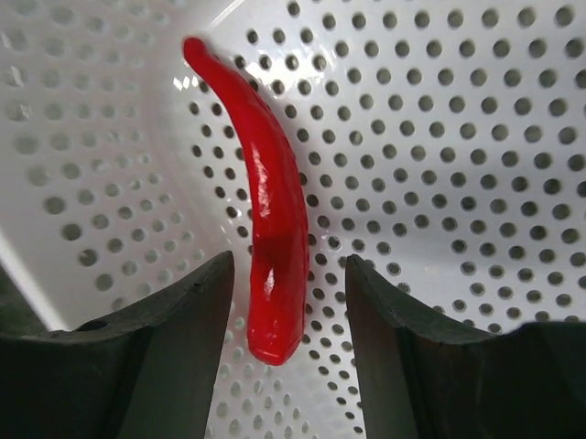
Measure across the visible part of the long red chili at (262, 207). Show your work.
Actual size ≈ 13.4 cm
Edges: (231, 69), (294, 350)
Apparent size = √((294 - 231)² + (350 - 69)²) = 288 px
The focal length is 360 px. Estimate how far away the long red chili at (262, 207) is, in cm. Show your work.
Distance = focal length · actual size / apparent size = 360 · 13.4 / 288 = 16.8 cm
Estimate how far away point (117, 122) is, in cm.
16.1
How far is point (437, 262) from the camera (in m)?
0.171
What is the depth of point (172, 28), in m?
0.157
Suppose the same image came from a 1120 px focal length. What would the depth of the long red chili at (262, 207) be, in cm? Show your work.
Distance = focal length · actual size / apparent size = 1120 · 13.4 / 288 = 52.1 cm
